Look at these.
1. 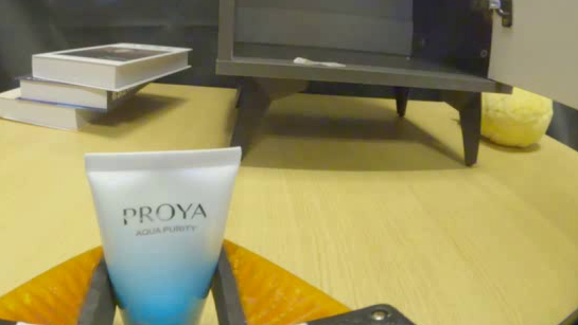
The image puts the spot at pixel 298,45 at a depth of six hundred forty millimetres.
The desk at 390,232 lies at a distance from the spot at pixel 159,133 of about three hundred seventy-nine millimetres.
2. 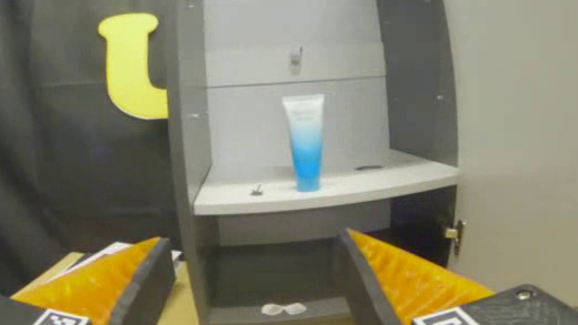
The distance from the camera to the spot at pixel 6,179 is eight hundred sixteen millimetres.
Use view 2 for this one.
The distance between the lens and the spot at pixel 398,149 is seven hundred thirty-five millimetres.
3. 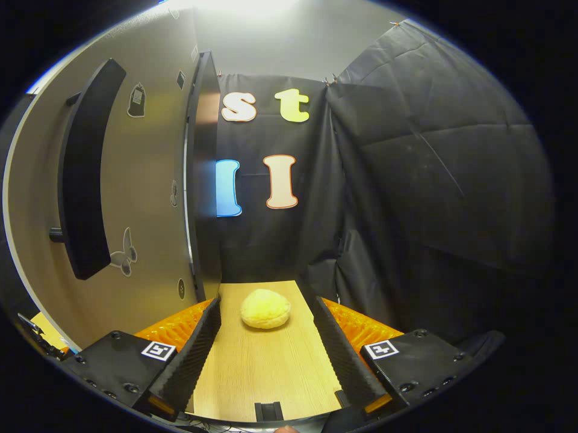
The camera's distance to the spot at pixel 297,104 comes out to nine hundred thirty-two millimetres.
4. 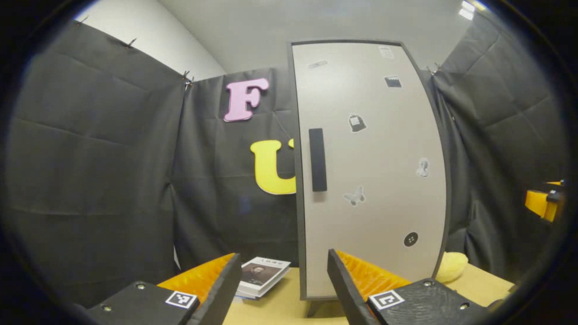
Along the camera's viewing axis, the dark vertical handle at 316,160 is four hundred thirty-two millimetres out.
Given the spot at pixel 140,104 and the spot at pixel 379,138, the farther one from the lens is the spot at pixel 140,104.
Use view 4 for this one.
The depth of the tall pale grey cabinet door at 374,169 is four hundred twenty millimetres.
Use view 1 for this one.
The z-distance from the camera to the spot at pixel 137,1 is seven hundred ten millimetres.
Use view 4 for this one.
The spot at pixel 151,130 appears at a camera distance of nine hundred six millimetres.
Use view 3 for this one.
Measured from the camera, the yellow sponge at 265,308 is five hundred four millimetres away.
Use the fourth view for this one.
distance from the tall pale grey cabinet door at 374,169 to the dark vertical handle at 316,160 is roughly one hundred forty-four millimetres
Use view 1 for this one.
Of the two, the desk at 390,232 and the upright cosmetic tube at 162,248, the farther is the desk.
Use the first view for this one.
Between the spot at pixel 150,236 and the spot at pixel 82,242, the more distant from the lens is the spot at pixel 82,242.
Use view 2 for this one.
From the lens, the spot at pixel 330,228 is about seven hundred eighty millimetres away.
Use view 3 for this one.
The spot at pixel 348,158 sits eight hundred eighty-seven millimetres from the camera.
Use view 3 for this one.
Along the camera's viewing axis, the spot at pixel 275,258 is one thousand three millimetres out.
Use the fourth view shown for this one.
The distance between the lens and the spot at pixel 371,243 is three hundred ninety-five millimetres.
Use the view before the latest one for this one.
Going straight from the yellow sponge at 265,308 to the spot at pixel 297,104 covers one thousand ninety-one millimetres.
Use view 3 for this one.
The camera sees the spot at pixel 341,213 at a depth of nine hundred ninety-five millimetres.
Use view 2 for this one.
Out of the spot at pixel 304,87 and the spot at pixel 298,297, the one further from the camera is the spot at pixel 304,87.
